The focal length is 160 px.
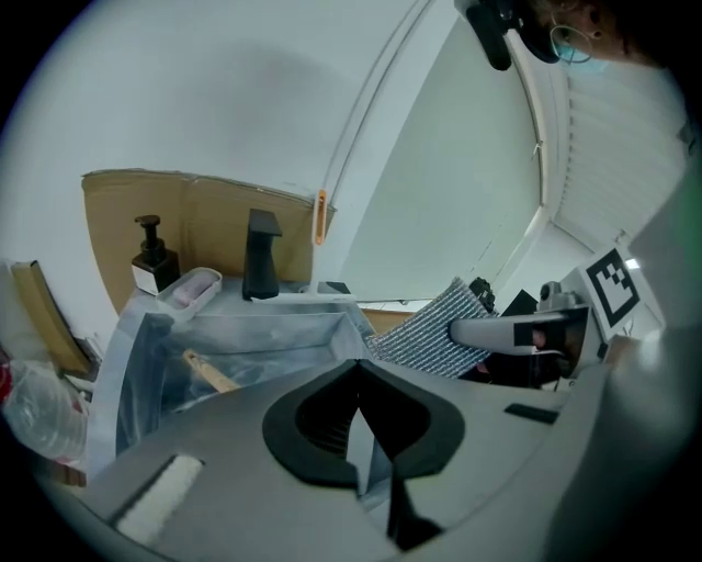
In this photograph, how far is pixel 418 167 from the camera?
0.61m

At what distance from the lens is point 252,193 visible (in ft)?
0.90

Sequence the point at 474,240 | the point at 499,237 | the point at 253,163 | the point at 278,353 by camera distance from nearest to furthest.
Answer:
the point at 253,163, the point at 278,353, the point at 474,240, the point at 499,237

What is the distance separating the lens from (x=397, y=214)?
2.334 ft

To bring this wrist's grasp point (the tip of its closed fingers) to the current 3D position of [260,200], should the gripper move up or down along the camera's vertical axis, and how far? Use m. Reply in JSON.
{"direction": "up", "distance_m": 0.211}

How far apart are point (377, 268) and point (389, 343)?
0.71 metres

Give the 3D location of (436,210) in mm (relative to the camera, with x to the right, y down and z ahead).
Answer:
(447, -370, 804)

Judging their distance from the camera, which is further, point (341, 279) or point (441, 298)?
point (341, 279)

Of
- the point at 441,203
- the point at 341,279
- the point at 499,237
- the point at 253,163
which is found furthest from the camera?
the point at 499,237

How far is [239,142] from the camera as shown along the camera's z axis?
22.7 cm

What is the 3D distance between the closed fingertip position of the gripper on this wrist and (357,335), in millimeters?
253

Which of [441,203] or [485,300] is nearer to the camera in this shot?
[441,203]

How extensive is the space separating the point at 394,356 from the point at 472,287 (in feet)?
7.72

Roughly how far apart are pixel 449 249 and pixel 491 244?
0.90 m

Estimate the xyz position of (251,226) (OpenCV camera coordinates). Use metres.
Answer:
(-0.136, -0.070, 0.197)

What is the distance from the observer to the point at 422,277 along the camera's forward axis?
3.738ft

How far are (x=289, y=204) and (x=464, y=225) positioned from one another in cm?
117.8

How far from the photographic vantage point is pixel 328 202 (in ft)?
1.24

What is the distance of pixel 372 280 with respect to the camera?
900 mm

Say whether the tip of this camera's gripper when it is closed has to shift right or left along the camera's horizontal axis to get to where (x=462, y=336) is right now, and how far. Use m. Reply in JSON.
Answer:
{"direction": "right", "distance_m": 0.093}

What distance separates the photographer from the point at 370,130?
0.984 ft

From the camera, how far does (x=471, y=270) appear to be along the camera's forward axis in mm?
1581

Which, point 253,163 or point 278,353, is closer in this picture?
point 253,163

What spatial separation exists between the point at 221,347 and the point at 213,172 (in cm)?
35.7

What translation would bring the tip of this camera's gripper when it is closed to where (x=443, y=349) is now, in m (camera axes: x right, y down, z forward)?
(0.082, 0.017, 0.036)

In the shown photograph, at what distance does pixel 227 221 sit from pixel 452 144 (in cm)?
94.9

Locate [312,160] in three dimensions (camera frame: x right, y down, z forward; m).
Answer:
(-0.090, -0.259, 0.314)
